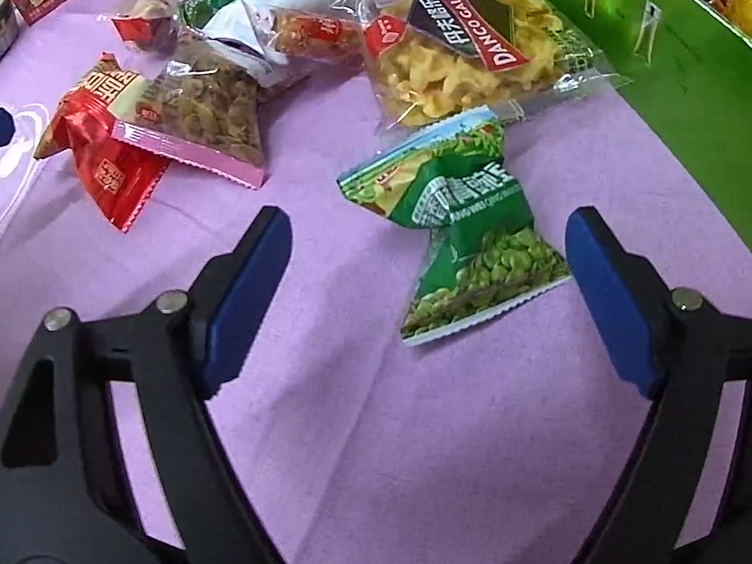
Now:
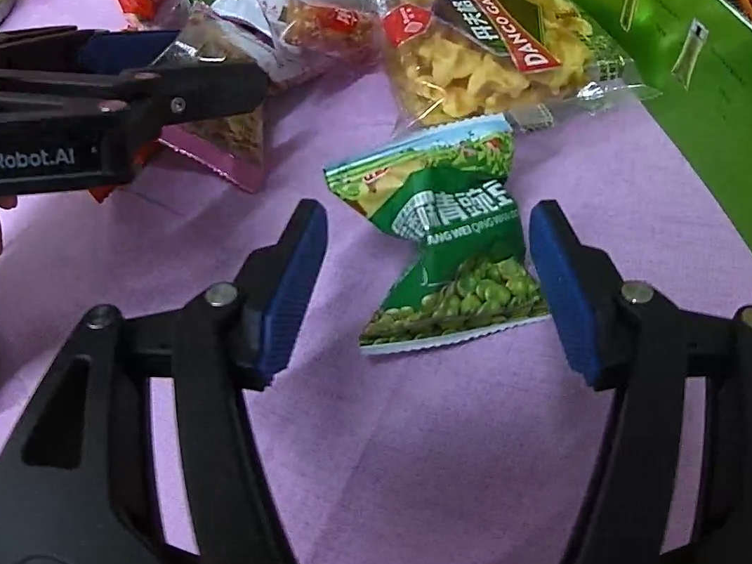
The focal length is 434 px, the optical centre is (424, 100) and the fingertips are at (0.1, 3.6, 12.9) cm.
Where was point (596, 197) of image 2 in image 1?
[575, 175]
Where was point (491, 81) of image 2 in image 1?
[464, 81]
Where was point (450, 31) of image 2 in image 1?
[425, 39]
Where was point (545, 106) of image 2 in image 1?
[517, 101]
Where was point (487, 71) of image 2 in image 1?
[460, 73]
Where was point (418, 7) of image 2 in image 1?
[394, 18]
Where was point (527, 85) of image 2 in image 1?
[498, 83]
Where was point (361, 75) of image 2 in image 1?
[348, 78]
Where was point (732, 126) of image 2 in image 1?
[694, 99]
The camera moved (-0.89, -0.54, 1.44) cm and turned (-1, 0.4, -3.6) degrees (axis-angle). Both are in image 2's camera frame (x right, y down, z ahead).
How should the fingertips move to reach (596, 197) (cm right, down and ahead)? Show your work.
In image 1: (575, 175)
Lens distortion: too large to triangulate
Depth by eye ~ 14.7 cm
Right of the camera ~ 6.3 cm
Down from the camera ~ 3.5 cm
From the fingertips = (right, down, depth) - fingertips = (6.3, 3.5, 14.7) - (0.1, 3.6, 12.9) = (6.2, -0.1, 1.8) cm
Between the fingers? no
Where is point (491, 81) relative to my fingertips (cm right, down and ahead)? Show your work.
In image 1: (464, 81)
Lens distortion: small
Corrected for the turn = (464, 81) rotated by (1, -0.4, 3.6) degrees = (462, 76)
Disparity in x = 462 - 491 = -29 px
Pixels from centre = 462 - 424 = 38 px
Depth = (focal length * move right - pixels from centre * move ahead) / disparity = (434 * (-0.89) - 38 * 1.44) / (-29) = (-386.26 - 54.72) / (-29) = -440.98 / (-29) = 15.2 cm
Right of the camera = (x - centre x) * depth / focal length = (491 - 424) * 15.2 / 434 = 2.3 cm
Down from the camera = (y - centre y) * depth / focal length = (81 - 100) * 15.2 / 434 = -0.7 cm
From the fingertips = (right, down, depth) - fingertips = (2.3, -0.7, 15.2) - (0.1, 3.6, 12.9) = (2.2, -4.3, 2.3) cm
Between the fingers? no
